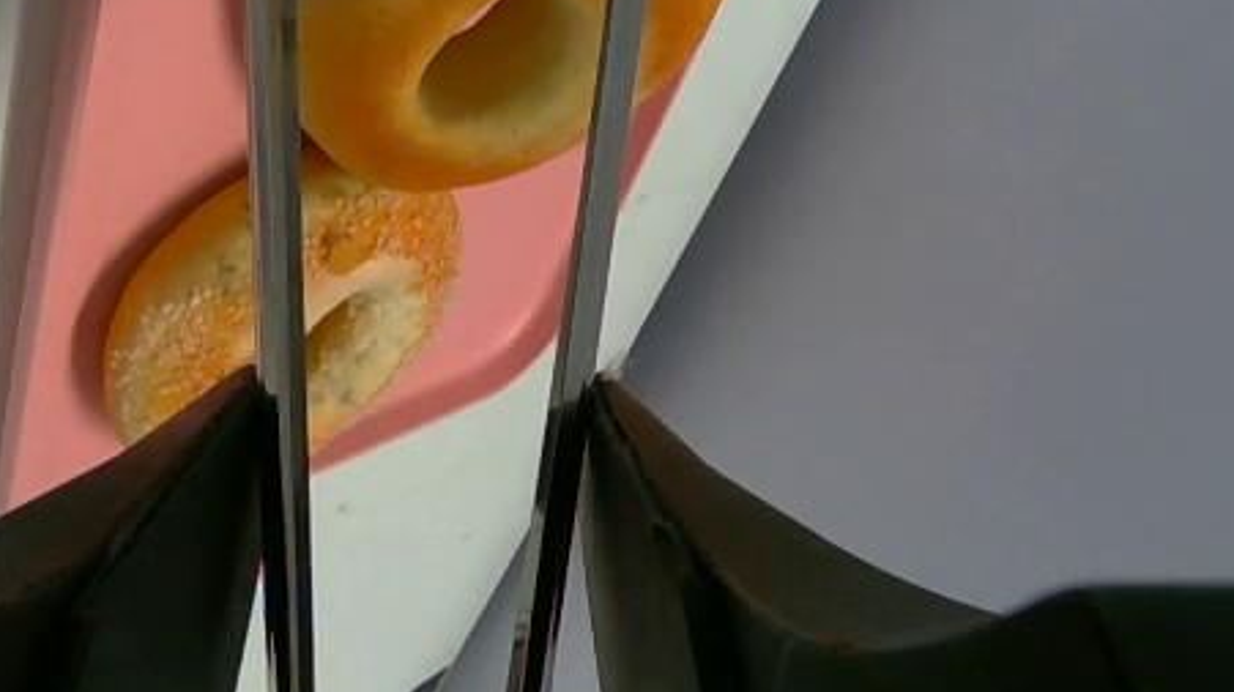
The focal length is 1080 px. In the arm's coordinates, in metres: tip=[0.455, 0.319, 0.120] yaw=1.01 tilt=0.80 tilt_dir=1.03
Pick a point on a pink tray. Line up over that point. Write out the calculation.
Pink tray: pixel (157, 116)
Going straight down, the gripper lands at: (70, 75)
Error right in the picture ~ 0.017 m
Error up in the picture ~ -0.023 m
Picture right, in the arm's axes = (cos(yaw), sin(yaw)) = (cos(1.01), sin(1.01)) = (0.532, 0.847)
Picture up, in the arm's axes = (-sin(yaw), cos(yaw)) = (-0.847, 0.532)
Move = error right * picture right + error up * picture up = 0.017 * (0.532, 0.847) + (-0.023) * (-0.847, 0.532) = (0.029, 0.002) m
Target = tip + move = (0.455, 0.319) + (0.029, 0.002) = (0.484, 0.321) m
Length of the move = sqrt(0.029**2 + 0.002**2) = 0.029 m
Already lined up (within 0.02 m)? 0.029 >= 0.02, so no
